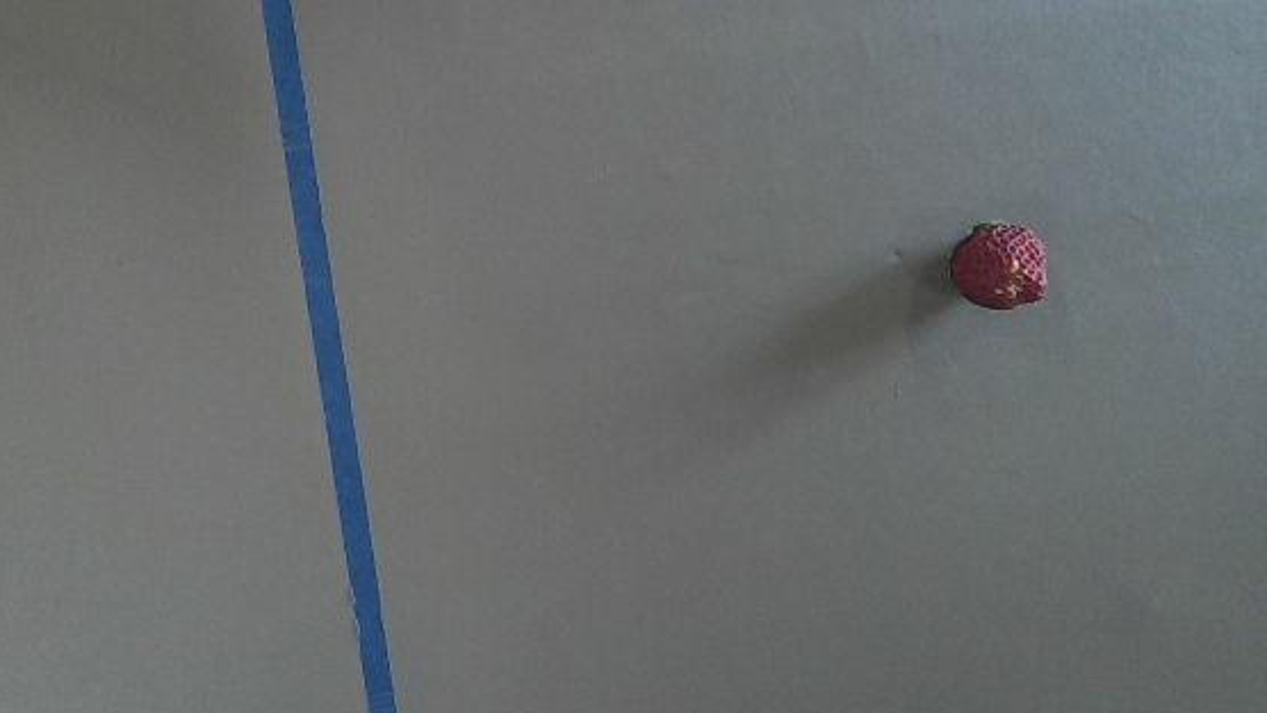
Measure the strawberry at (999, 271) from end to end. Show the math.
Actual span ~ 2.9 cm
Edges: (999, 224), (999, 308)
Apparent span = 308 - 224 = 84 px
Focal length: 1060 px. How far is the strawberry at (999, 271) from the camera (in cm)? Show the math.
Distance = focal length * actual span / apparent span = 1060 * 2.9 / 84 = 36.6 cm
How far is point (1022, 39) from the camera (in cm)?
38.0
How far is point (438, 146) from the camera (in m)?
0.366
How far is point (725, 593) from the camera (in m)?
0.387
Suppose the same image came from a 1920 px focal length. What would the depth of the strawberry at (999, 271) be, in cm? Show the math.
Distance = focal length * actual span / apparent span = 1920 * 2.9 / 84 = 66.3 cm
